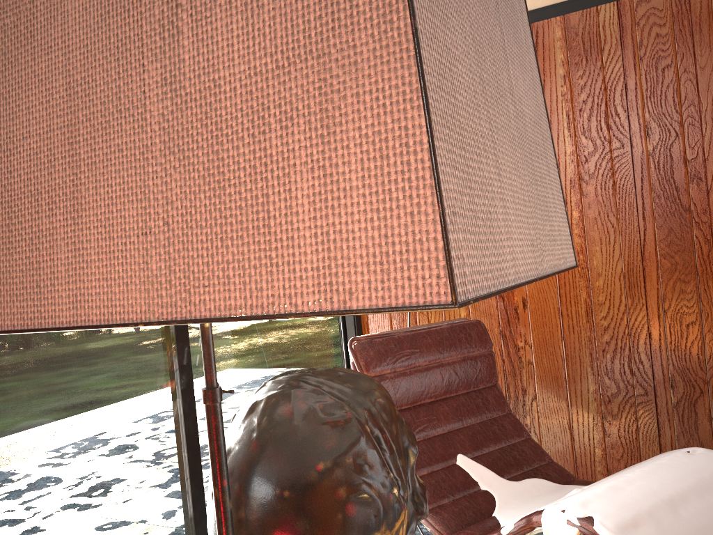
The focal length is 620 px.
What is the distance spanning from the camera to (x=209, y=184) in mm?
289

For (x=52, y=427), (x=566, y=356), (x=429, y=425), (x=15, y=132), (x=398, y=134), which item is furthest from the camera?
(x=566, y=356)

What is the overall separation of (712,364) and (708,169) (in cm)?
68

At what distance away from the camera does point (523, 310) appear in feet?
8.01

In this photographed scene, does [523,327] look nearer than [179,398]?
No

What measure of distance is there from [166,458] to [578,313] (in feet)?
5.08

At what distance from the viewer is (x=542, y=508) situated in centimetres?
144

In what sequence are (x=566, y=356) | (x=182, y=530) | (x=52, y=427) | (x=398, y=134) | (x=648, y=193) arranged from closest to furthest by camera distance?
(x=398, y=134) < (x=52, y=427) < (x=182, y=530) < (x=648, y=193) < (x=566, y=356)

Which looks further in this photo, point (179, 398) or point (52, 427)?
point (179, 398)

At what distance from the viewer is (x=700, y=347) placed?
2163mm

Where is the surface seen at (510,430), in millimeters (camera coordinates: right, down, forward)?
(512, 542, 2058)

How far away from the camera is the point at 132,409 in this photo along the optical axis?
162 centimetres

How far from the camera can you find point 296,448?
14.0 inches

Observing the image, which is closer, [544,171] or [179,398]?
[544,171]

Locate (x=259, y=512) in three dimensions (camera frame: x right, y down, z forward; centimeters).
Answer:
(-5, 14, 34)

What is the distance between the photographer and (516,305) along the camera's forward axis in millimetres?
2452

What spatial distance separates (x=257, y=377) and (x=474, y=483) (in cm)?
82

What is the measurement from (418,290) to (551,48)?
2.38 m

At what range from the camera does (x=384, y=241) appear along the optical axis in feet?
0.81

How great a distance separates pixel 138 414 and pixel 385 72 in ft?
5.20

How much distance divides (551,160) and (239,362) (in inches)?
68.8

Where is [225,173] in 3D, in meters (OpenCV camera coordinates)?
(-0.06, -0.04, 0.28)

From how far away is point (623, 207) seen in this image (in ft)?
7.40
